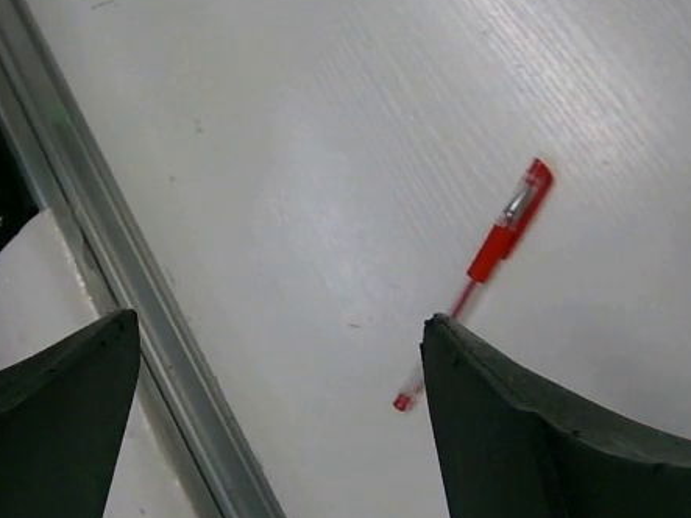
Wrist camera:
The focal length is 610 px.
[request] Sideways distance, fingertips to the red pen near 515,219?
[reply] Right: 0.108 m
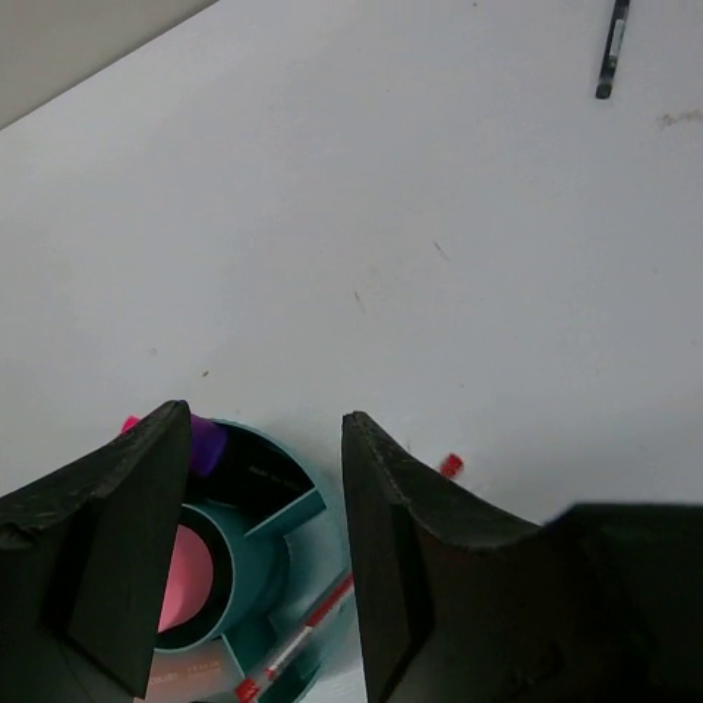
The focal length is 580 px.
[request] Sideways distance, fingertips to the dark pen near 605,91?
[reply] Right: 0.220 m
